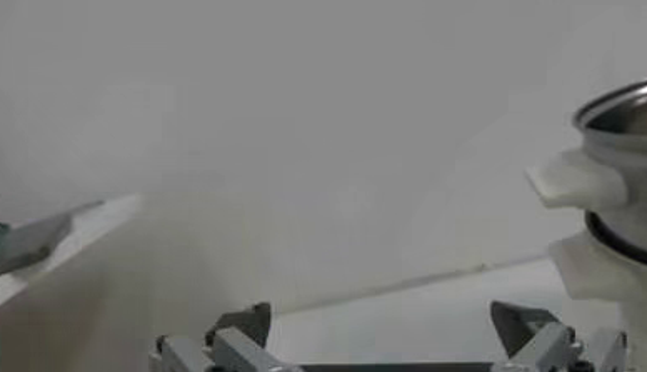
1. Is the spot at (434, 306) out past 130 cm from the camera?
No.
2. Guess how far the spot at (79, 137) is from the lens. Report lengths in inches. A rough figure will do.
It's 29 in away.
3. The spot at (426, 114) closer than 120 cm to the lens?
Yes.
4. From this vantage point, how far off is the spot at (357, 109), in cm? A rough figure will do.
Estimated at 67 cm.
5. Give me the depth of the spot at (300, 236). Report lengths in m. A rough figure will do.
0.72 m from the camera.
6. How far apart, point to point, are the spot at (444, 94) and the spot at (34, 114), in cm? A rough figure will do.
Around 53 cm.
